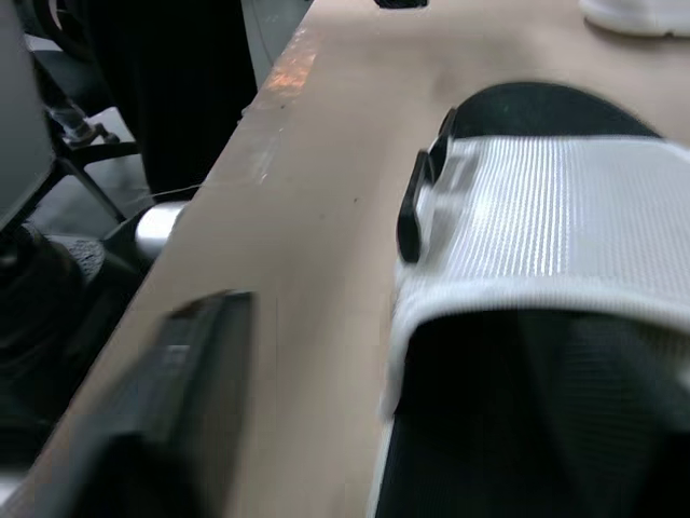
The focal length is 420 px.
In camera coordinates, the spot at pixel x=49, y=283 has a depth of 31 centimeters.
Between the spot at pixel x=347, y=114 and the spot at pixel x=26, y=281, the one closer to the camera is the spot at pixel x=347, y=114.
Along the camera's viewing axis, the spot at pixel x=42, y=274 is 31 centimeters out.
